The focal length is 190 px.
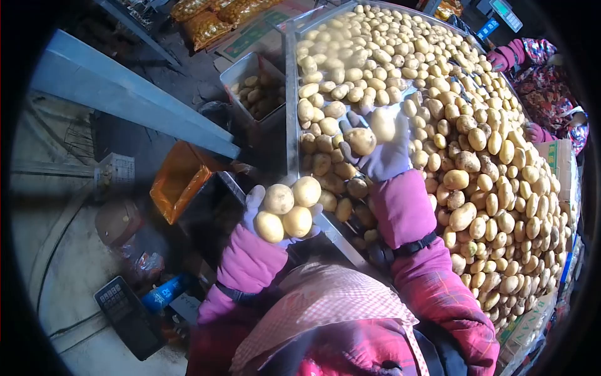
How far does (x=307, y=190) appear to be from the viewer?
27.7 cm

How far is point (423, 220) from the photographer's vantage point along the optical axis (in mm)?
271

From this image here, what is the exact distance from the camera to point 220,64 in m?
1.390

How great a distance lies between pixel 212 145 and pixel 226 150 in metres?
0.092

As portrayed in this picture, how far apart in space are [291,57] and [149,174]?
228.2cm

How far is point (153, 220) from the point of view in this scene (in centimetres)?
153.9

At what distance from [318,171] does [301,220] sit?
0.165 metres

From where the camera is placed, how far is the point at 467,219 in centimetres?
30.6

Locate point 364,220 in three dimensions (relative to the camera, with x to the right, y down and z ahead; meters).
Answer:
(0.136, 0.064, 0.415)

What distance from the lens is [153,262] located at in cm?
148.9

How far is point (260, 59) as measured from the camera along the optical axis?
27.12 inches

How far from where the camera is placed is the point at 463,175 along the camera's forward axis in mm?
313

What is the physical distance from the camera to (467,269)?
317 millimetres

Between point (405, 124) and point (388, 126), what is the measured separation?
0.035 metres

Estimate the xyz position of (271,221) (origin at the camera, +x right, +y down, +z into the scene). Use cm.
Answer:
(-4.7, 4.3, 27.9)

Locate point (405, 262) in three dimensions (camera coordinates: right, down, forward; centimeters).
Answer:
(18.0, 12.4, 29.0)

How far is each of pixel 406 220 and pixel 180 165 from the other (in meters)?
0.865

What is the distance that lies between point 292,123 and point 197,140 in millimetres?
223
